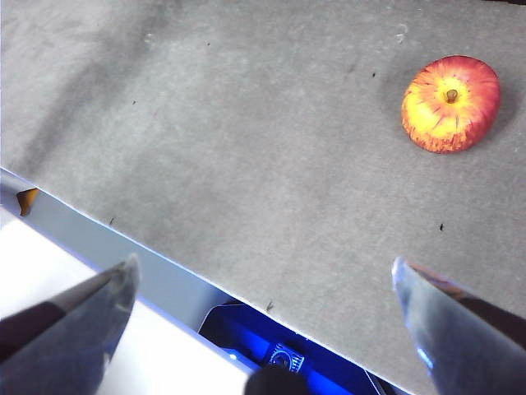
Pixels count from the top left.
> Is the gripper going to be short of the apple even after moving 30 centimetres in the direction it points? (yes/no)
No.
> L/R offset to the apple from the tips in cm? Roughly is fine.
14 centimetres right.
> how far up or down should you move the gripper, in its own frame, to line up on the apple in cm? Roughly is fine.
4 centimetres up.
